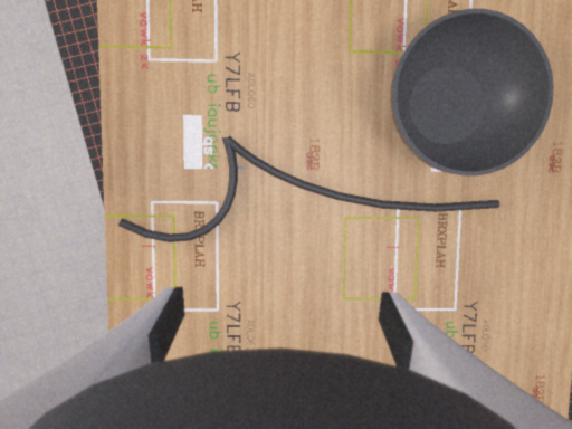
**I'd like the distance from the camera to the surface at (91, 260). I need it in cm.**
108.6 centimeters

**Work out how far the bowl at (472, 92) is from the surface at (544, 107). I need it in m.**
0.050 meters

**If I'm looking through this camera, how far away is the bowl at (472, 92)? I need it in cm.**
27.5 centimeters

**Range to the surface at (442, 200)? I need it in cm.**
28.6 centimeters

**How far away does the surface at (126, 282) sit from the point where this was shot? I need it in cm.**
28.4 centimeters

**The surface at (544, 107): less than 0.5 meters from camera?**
yes

